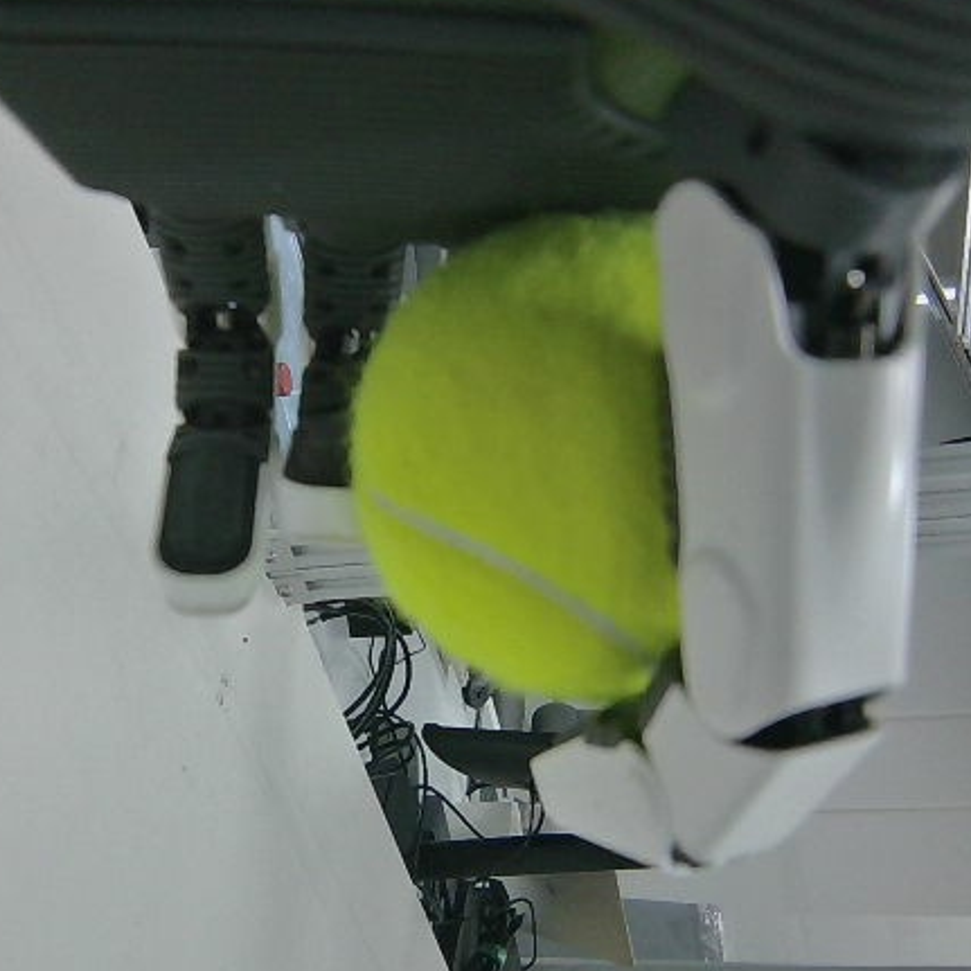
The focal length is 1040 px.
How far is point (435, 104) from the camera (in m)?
0.087
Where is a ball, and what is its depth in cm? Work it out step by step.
Location: (510, 406)
Endpoints: (501, 230), (522, 689)
Span in the image = √((522 - 501)² + (689 - 230)²) = 459 px
Physical span ≈ 5.1 cm
Depth = focal length · physical span / span in the image = 1040 · 5.1 / 459 = 11.6 cm
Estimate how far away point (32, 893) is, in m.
0.442
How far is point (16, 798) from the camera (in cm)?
43.7
